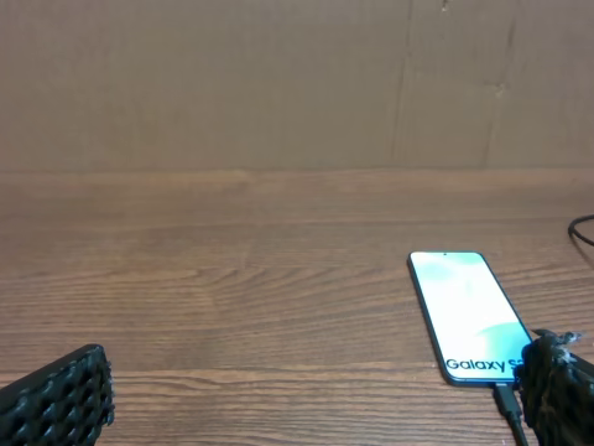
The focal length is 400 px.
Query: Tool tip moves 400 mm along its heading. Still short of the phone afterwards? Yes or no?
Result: No.
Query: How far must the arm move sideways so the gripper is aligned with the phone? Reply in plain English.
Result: 137 mm right.
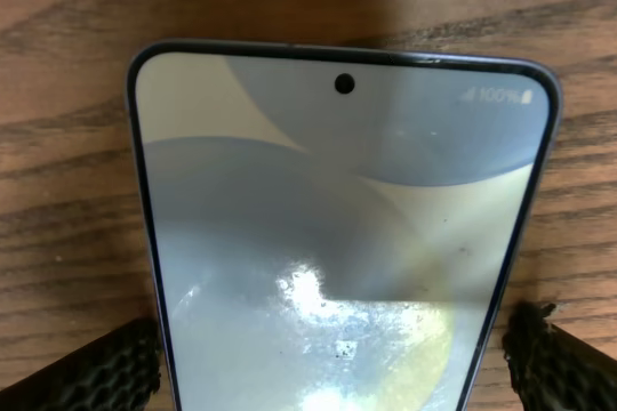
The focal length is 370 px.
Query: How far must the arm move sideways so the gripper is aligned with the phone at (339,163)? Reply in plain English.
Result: 5 mm right.
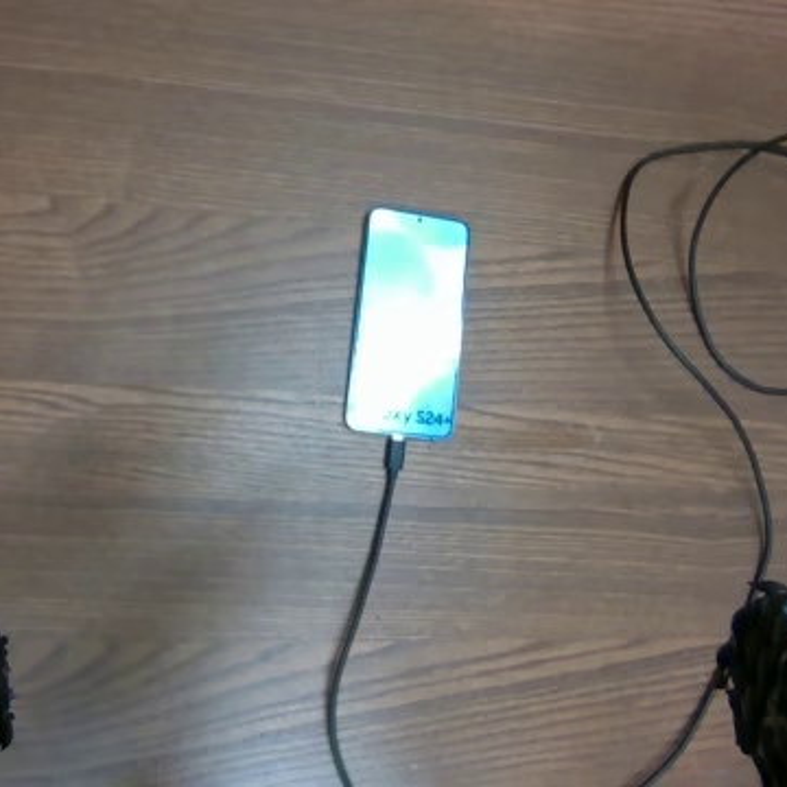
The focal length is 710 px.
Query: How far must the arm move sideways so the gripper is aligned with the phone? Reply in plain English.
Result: 40 mm right.
